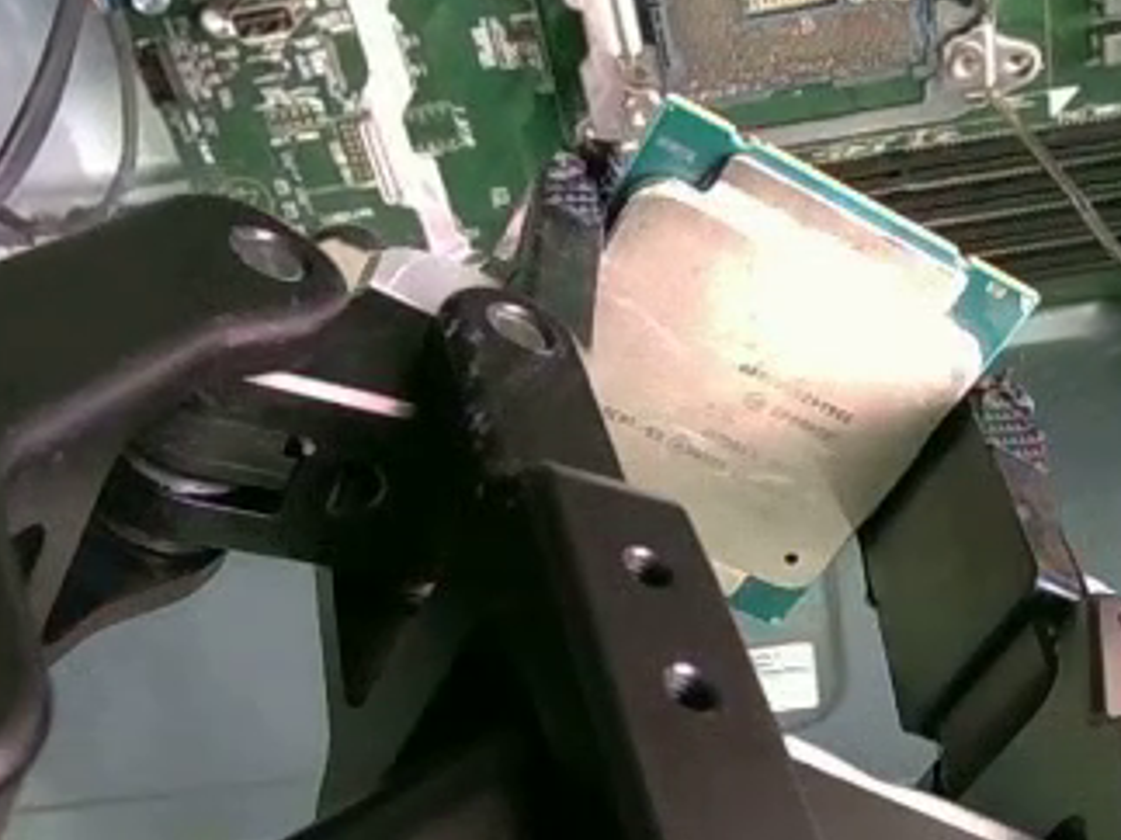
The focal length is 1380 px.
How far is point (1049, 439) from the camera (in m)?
0.305
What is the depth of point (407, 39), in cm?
29.9
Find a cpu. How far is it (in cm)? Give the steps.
Location: (786, 380)
Opposite edges: (606, 213), (907, 464)
Span in the image = √((907 − 606)² + (464 − 213)²) = 392 px
True span ≈ 4.3 cm
Depth = focal length × true span / span in the image = 1380 × 4.3 / 392 = 15.1 cm
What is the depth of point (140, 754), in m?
0.264
